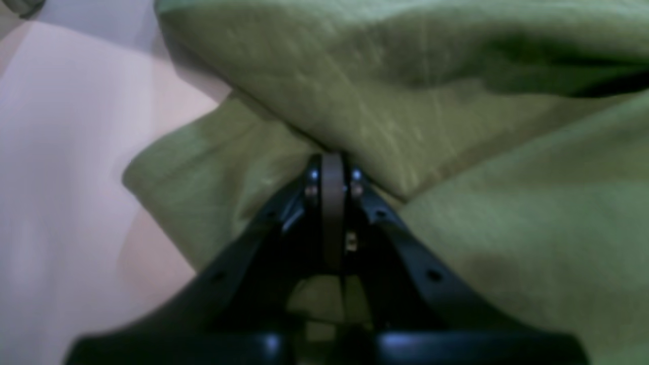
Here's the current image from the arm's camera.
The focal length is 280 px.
What's the camera depth reading for the spot at (339, 127)?
A: 118 mm B: 57 mm
A
From this vantage point, how far off is the spot at (91, 80)?
A: 79 mm B: 254 mm C: 142 mm
C
How far is the spot at (53, 323) from me, looking through this camera?
A: 52 mm B: 543 mm C: 249 mm D: 114 mm
D
how far away is the spot at (117, 46) from the spot at (339, 127)
A: 130 mm B: 60 mm C: 282 mm
A
Give me the range from the camera to the spot at (117, 46).
A: 220 mm B: 145 mm
B
what is distance of the spot at (167, 51) to the camera
A: 1016 mm B: 271 mm C: 140 mm D: 525 mm
C
